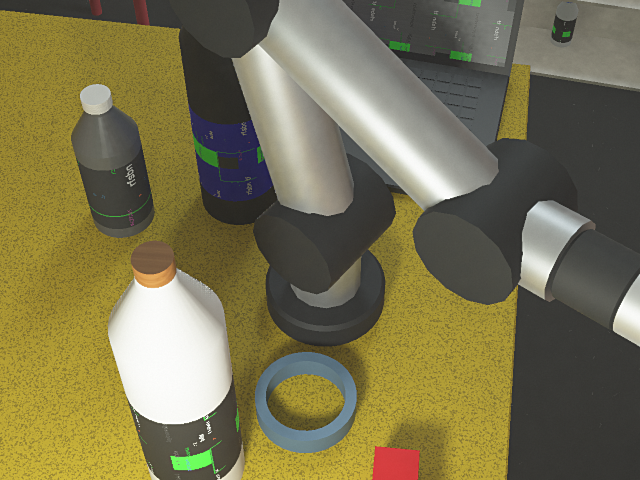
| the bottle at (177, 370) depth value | 74.3 cm. |
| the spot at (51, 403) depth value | 99.1 cm. |
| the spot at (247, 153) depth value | 104.9 cm. |
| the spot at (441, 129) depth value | 78.8 cm. |
